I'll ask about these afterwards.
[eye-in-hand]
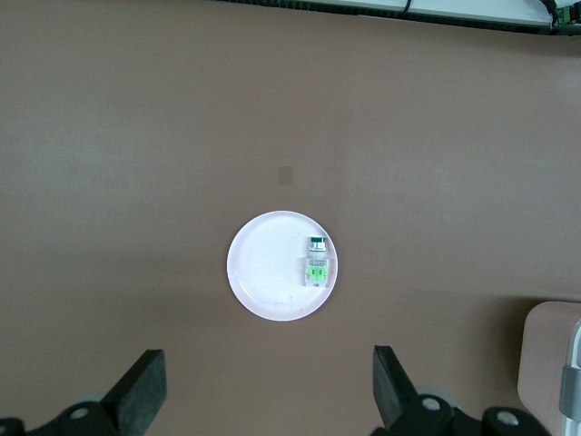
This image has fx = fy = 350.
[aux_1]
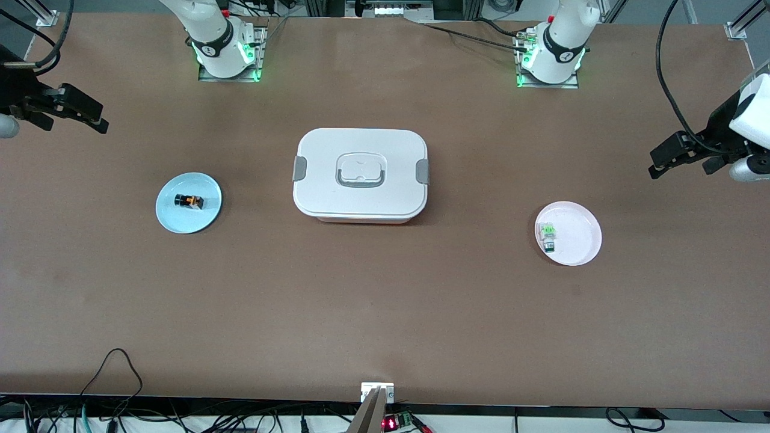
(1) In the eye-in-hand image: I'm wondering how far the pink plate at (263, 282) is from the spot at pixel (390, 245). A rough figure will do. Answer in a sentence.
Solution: Taking depth into account, the spot at pixel (390, 245) and the pink plate at (263, 282) are 23 centimetres apart.
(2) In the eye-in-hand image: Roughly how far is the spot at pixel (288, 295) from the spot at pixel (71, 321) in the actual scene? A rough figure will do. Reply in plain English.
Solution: Straight-line distance, the spot at pixel (288, 295) to the spot at pixel (71, 321): 38 centimetres.
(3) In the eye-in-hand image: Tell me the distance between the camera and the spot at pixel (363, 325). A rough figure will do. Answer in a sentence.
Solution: The camera sees the spot at pixel (363, 325) at a depth of 61 centimetres.
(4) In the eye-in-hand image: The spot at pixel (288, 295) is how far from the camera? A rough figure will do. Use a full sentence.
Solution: The distance from the camera to the spot at pixel (288, 295) comes out to 60 centimetres.
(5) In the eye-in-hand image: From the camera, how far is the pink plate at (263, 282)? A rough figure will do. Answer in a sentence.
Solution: The pink plate at (263, 282) is at a depth of 60 centimetres.
